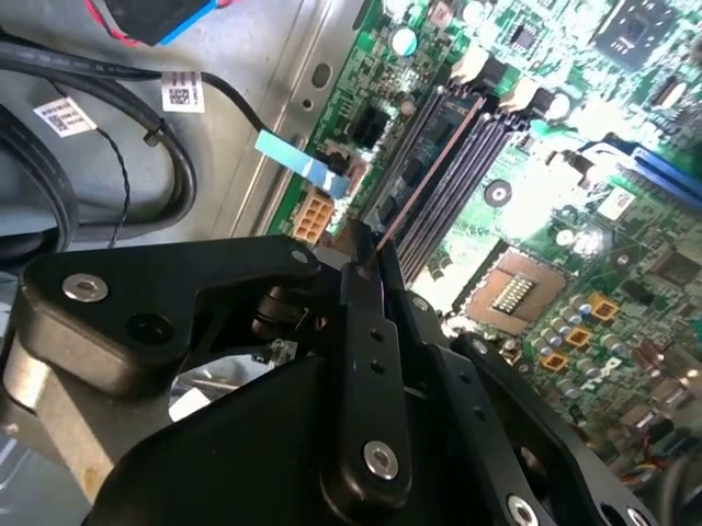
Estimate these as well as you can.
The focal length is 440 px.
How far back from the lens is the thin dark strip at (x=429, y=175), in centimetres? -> 16.6 cm
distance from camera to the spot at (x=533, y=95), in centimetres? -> 14.6 cm
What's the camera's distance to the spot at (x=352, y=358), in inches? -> 3.2 in
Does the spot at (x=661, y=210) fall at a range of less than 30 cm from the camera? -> Yes
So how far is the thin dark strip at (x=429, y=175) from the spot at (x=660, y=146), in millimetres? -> 100 mm
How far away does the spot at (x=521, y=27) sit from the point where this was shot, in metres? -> 0.151 m
